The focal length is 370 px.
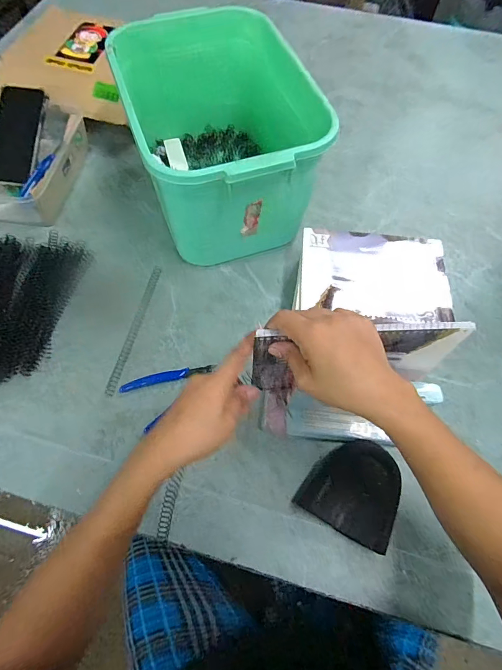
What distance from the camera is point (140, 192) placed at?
25.55 inches

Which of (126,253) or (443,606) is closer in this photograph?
(443,606)

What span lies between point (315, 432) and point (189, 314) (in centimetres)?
24.0

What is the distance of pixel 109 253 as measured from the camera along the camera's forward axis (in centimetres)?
58.0

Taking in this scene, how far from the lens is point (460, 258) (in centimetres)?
60.8

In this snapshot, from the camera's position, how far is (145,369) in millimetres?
497

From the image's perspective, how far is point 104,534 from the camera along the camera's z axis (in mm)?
280

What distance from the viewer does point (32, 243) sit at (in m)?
0.553

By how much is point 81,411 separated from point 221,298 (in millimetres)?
248

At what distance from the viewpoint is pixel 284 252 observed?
596mm

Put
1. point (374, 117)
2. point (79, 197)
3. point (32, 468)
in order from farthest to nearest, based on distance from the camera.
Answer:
point (374, 117)
point (79, 197)
point (32, 468)

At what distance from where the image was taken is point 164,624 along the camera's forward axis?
19.65 inches

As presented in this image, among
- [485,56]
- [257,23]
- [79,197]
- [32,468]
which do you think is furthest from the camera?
[485,56]

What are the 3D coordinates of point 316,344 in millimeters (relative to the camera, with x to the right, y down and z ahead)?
(51, 8, 286)

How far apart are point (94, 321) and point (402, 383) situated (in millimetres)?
424

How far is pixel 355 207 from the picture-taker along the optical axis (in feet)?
2.145

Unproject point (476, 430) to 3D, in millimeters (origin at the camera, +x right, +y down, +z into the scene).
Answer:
(294, 126, 480)

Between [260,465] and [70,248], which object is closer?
[260,465]

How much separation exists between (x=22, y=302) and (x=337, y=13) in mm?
1066

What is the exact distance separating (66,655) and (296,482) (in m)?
0.270

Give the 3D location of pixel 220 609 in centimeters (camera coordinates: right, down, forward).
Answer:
(-4.4, 39.4, 50.9)

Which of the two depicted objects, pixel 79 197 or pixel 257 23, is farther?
pixel 79 197

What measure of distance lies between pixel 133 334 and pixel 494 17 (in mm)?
1832
